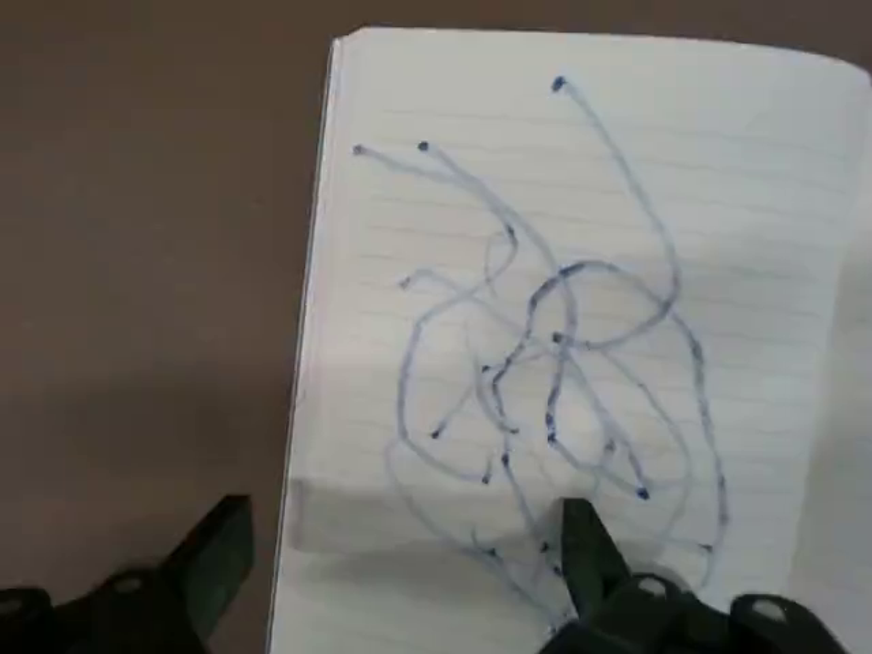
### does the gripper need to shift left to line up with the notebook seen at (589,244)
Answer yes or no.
No

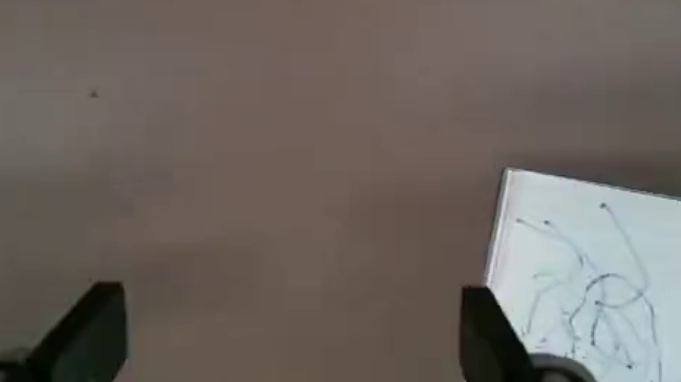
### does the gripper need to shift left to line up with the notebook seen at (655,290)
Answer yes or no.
No

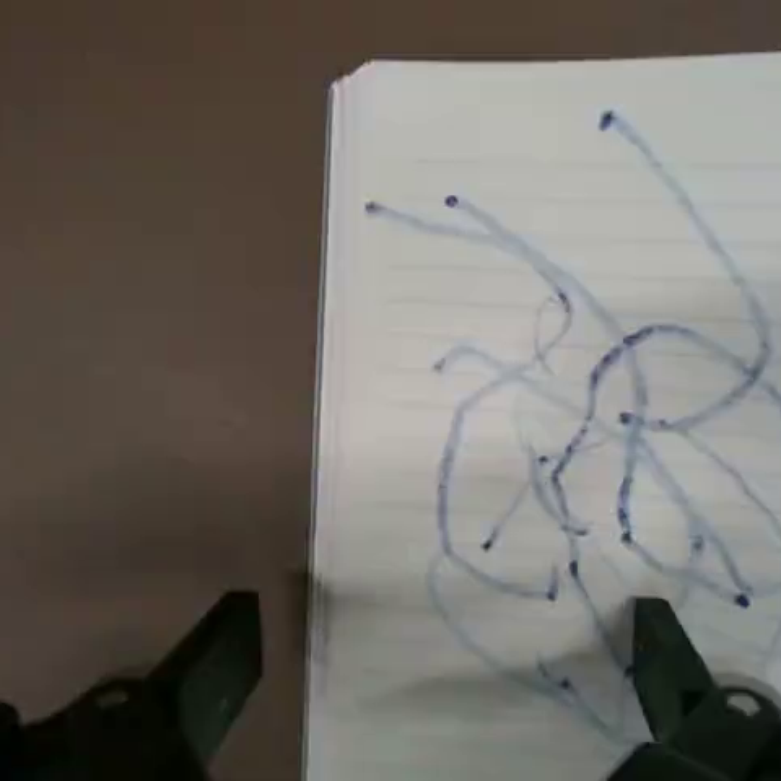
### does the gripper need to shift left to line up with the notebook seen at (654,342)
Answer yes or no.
No

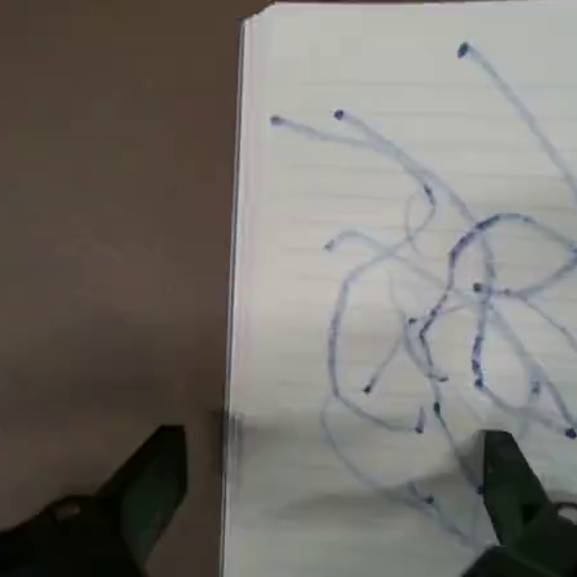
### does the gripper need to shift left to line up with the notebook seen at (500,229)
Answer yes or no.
No

